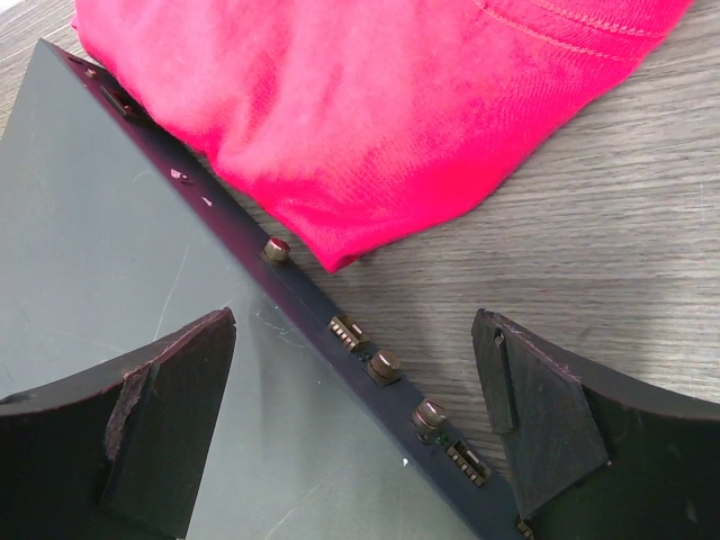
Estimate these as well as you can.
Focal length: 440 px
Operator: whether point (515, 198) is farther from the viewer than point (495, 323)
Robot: yes
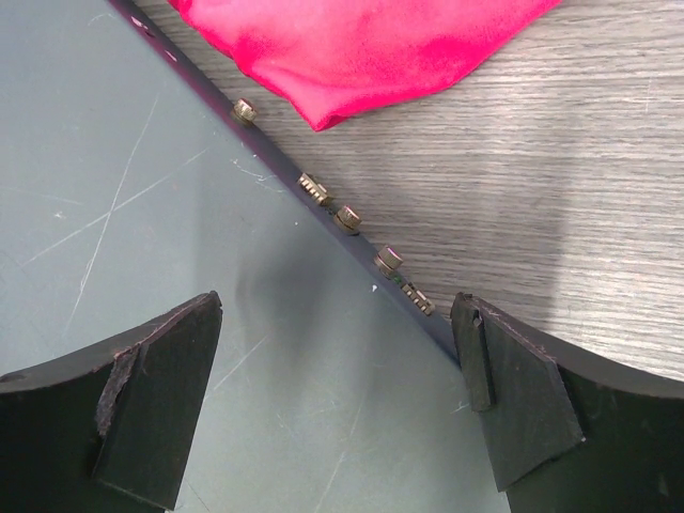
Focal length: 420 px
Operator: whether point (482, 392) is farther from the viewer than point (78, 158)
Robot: no
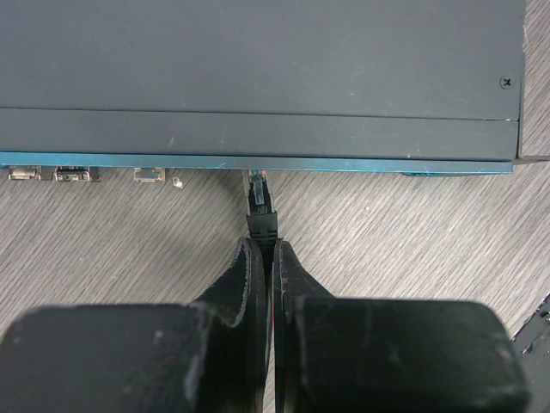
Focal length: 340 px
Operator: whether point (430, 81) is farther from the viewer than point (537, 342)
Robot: no
